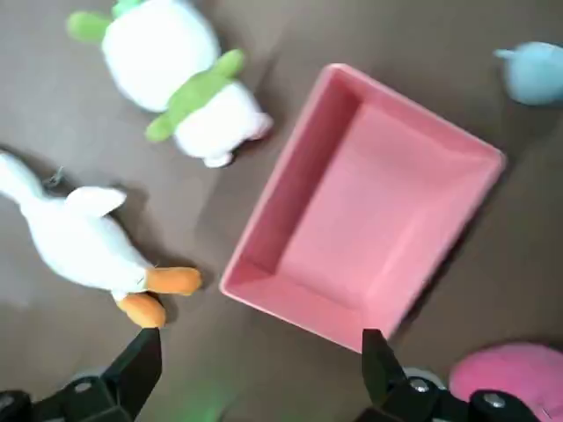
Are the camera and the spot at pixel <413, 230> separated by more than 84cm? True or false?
False.
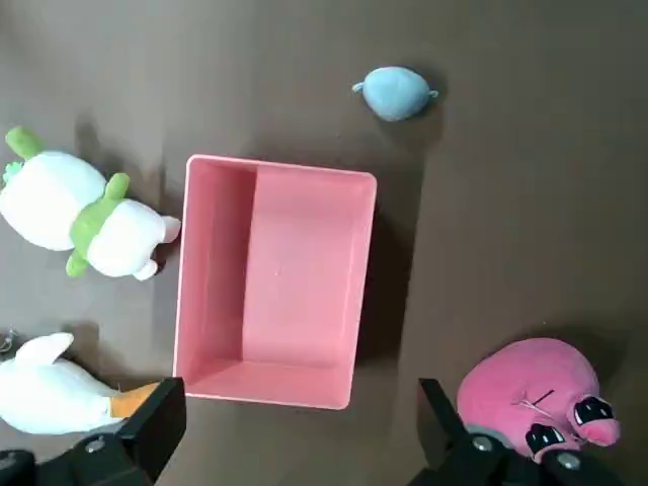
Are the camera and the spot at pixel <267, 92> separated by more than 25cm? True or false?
True.
